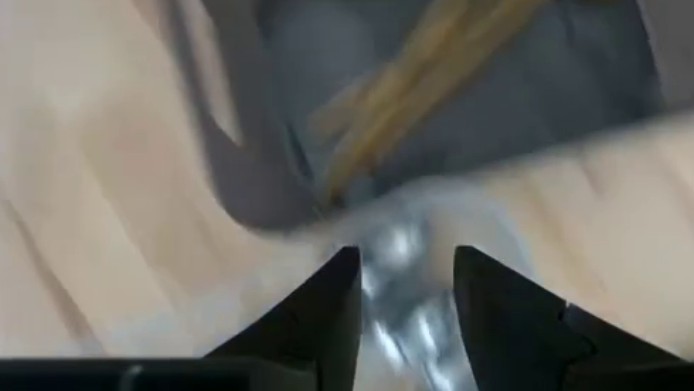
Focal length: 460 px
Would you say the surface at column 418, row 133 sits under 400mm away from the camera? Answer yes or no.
yes
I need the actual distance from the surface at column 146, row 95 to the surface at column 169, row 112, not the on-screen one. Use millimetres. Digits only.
15
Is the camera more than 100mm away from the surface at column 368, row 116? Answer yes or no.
yes
